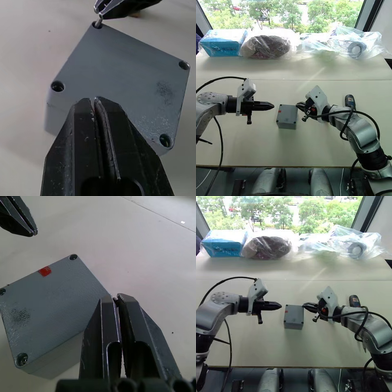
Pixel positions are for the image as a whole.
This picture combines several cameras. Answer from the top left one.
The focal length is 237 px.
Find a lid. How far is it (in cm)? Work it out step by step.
Pixel: (123, 85)
Edge pixels: (57, 75), (182, 101)
Size in the image = √((182 - 57)² + (101 - 75)²) = 128 px
Real size ≈ 8.2 cm
Distance from the camera = focal length · real size / size in the image = 237 · 8.2 / 128 = 15.2 cm
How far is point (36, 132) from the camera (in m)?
0.183
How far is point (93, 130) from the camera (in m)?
0.069
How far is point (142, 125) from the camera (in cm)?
13.2
